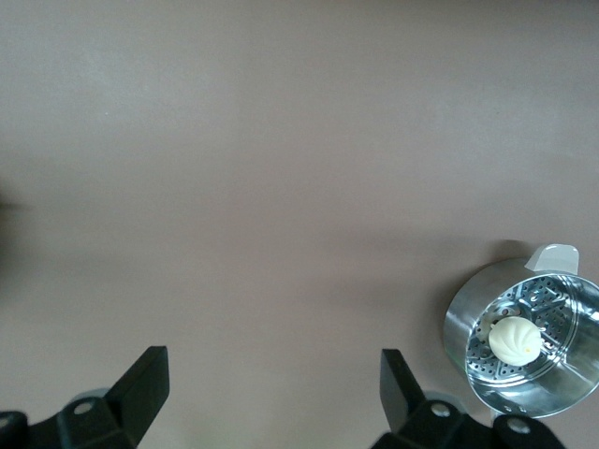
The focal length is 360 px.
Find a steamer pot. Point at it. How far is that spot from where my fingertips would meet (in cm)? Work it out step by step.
Where the fingertips would meet: pixel (278, 357), depth ≈ 16.4 cm
Steamer pot: pixel (471, 316), depth ≈ 52.1 cm
Forward = object depth - fingertip depth = 52.1 - 16.4 = 35.7 cm
Right of the fingertips ≈ 25.6 cm
Down from the fingertips ≈ 7.1 cm
Distance = √(forward² + right² + down²) = √(35.7² + 25.6² + 7.1²) = 44.5 cm
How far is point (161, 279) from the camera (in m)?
0.549
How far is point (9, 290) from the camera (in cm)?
53.8
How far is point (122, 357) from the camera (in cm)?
57.2
